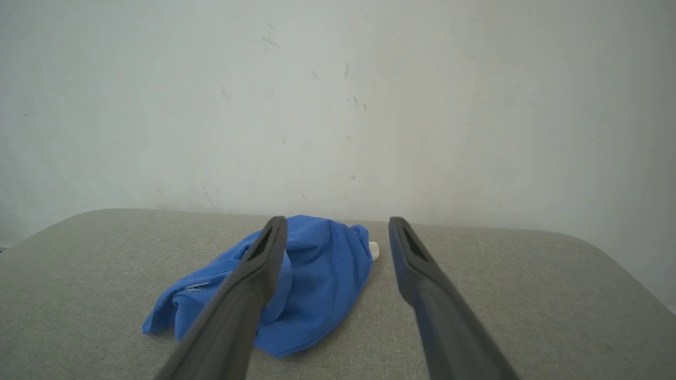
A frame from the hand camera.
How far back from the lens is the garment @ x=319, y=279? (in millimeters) Its depth is about 289 millimeters.
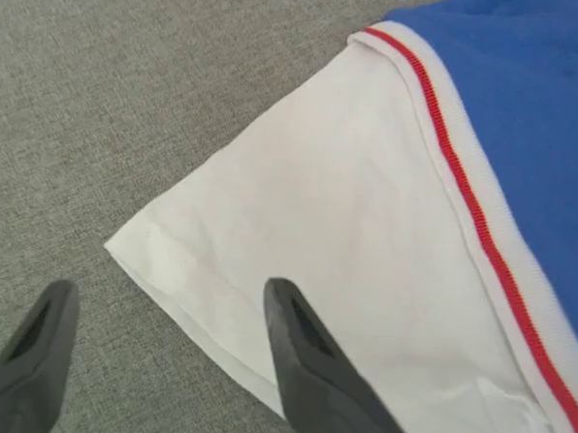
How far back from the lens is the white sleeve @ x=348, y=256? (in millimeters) Its depth is about 173 millimeters.
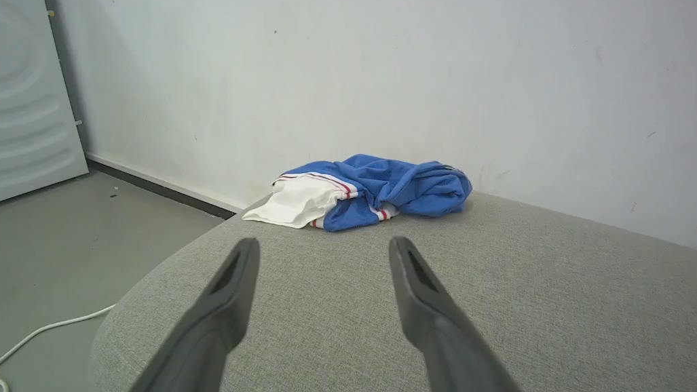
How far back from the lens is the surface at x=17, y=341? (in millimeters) Its depth is about 634 millimeters.
